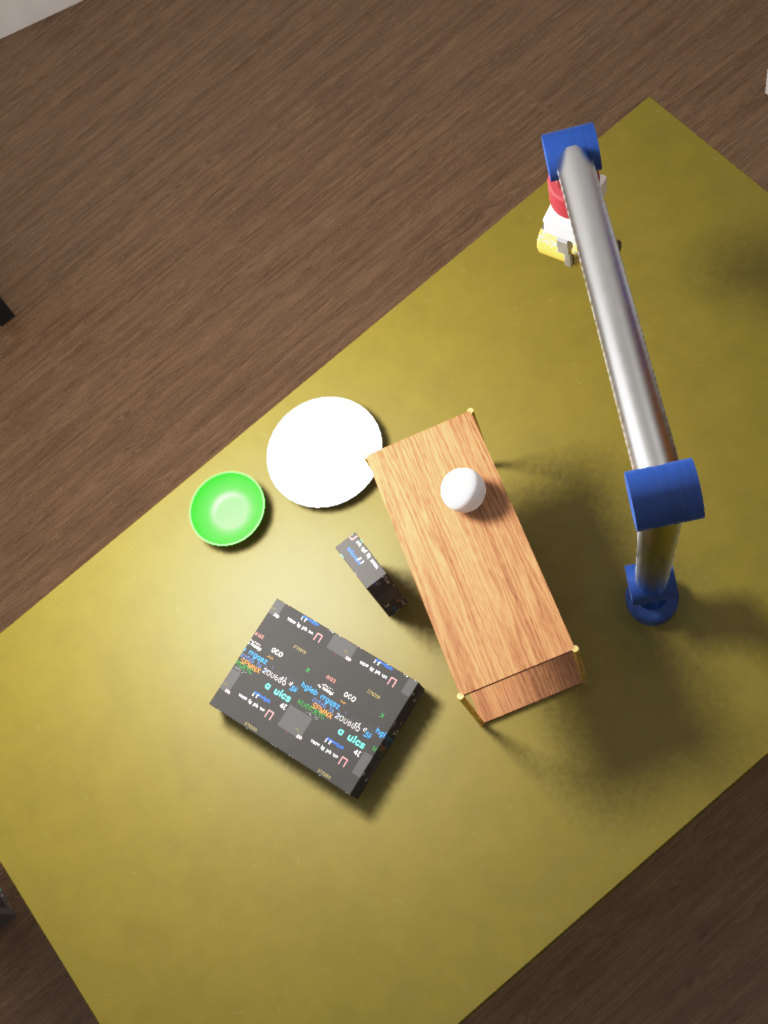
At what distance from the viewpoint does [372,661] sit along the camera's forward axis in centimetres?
201.1

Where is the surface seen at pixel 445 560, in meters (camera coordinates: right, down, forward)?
(0.092, 0.072, 1.856)

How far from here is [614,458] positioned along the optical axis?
2.100 m

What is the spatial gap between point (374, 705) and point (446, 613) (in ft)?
0.816

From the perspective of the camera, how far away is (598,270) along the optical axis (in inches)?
58.09

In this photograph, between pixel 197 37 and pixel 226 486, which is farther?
pixel 197 37

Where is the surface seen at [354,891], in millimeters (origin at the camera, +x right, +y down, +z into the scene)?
(-46, 595, 1952)

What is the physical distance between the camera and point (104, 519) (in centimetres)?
326.3

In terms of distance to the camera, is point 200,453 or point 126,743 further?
point 200,453

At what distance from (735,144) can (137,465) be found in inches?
69.93

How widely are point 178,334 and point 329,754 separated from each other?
1742mm

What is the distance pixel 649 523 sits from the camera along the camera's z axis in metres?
1.262

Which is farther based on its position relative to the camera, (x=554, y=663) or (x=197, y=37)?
(x=197, y=37)

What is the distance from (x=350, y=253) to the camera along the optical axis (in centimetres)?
337.8

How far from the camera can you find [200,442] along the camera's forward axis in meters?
3.280

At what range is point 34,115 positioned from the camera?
378.1 centimetres

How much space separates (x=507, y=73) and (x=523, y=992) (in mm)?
2388
